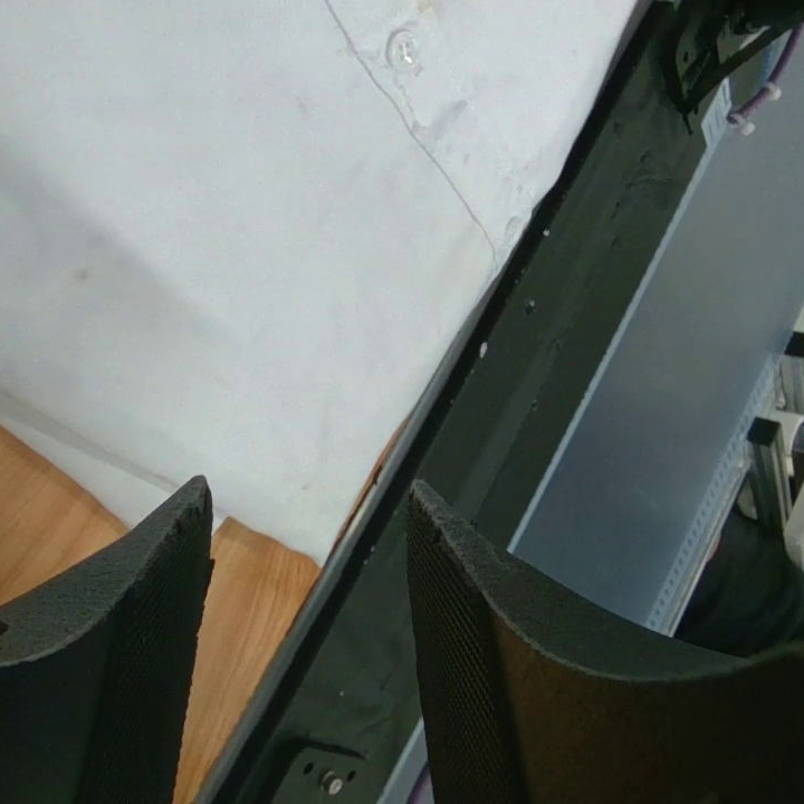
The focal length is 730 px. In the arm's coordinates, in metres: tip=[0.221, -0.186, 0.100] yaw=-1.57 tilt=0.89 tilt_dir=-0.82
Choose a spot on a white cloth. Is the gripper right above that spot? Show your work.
White cloth: at (163, 210)
Where the gripper would land: (146, 422)
Gap right in the image ≈ 0.008 m
Gap up in the image ≈ 0.054 m
Image right, in the arm's axes = (cos(yaw), sin(yaw)) = (cos(-1.57), sin(-1.57)) = (0.001, -1.000)
Image up, in the arm's axes = (-sin(yaw), cos(yaw)) = (1.000, 0.001)
Move = gap right · image right + gap up · image up = 0.008 · (0.001, -1.000) + 0.054 · (1.000, 0.001) = (0.054, -0.008) m
Goal = tip + move = (0.221, -0.186) + (0.054, -0.008) = (0.275, -0.194) m
Length of the move = √(0.054² + (-0.008)²) = 0.055 m
Lined up (within 0.02 m)? 0.055 ≥ 0.02, so no
